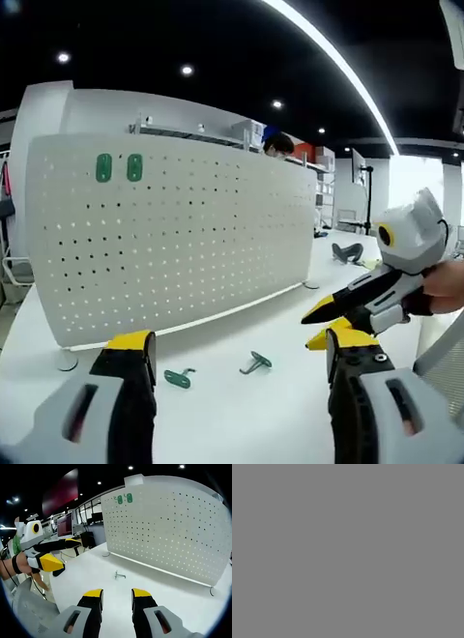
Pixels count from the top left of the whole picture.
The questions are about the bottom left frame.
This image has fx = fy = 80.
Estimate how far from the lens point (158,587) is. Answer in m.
0.238 m
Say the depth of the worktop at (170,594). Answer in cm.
19.7 cm
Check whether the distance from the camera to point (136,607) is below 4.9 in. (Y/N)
Y
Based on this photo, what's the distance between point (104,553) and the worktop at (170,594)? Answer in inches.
17.4 in
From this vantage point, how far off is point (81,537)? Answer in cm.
254.3 cm
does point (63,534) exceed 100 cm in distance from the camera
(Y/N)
N
